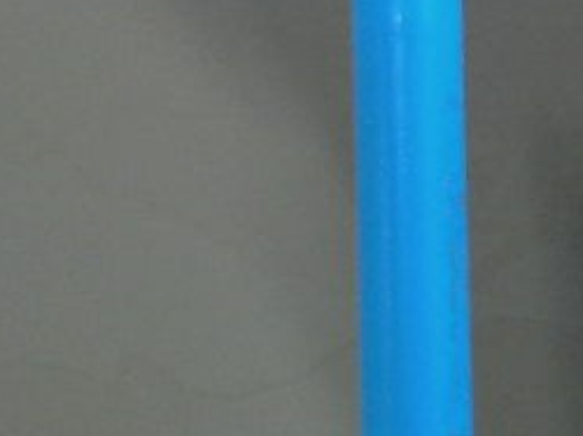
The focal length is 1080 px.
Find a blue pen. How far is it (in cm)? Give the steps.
Position in the image: (409, 8)
Endpoints: (361, 281), (468, 279)
Size in pixels = sqrt((468 - 361)^2 + (281 - 279)^2) = 107 px
True size: about 1.3 cm
Distance = focal length * true size / size in pixels = 1080 * 1.3 / 107 = 13.1 cm
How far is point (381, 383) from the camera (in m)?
0.131
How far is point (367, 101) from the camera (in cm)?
13.5
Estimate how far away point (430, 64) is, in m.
0.133
